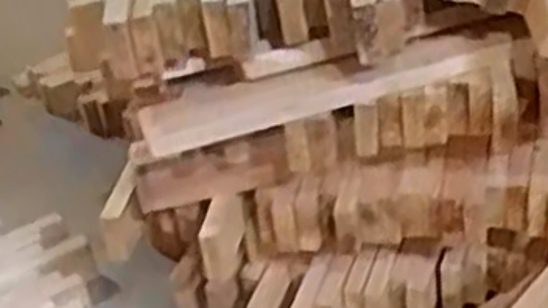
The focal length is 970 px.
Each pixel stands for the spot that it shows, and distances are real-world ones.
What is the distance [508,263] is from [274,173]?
0.244 meters

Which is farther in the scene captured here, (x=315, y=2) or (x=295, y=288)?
(x=295, y=288)

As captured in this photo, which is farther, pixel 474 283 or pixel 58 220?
pixel 58 220

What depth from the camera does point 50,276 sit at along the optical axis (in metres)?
1.023

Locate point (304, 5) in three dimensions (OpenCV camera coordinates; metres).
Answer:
(0.024, -0.118, 0.765)

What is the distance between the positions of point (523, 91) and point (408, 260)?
22.3 centimetres

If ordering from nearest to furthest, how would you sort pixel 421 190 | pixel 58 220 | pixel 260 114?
1. pixel 260 114
2. pixel 421 190
3. pixel 58 220

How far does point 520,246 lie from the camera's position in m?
0.912

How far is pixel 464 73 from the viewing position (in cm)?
78.6

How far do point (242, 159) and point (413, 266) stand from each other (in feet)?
0.677

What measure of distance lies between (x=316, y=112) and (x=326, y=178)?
109mm

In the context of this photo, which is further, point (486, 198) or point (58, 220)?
point (58, 220)

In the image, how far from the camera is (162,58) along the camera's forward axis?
0.766 metres

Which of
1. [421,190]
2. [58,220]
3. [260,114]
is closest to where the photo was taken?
[260,114]

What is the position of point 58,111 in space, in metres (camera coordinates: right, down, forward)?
(-0.317, -0.064, 1.448)

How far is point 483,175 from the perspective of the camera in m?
0.847

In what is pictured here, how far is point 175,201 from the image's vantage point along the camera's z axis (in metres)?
0.859

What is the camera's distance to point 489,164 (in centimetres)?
85.2

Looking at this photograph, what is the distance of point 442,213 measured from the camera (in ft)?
2.736

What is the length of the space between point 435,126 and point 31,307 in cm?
44.6

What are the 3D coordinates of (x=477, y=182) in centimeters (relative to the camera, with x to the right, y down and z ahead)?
(17.6, 2.5, 84.1)

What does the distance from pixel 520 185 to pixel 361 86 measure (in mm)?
170

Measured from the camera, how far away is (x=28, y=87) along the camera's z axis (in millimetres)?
1486
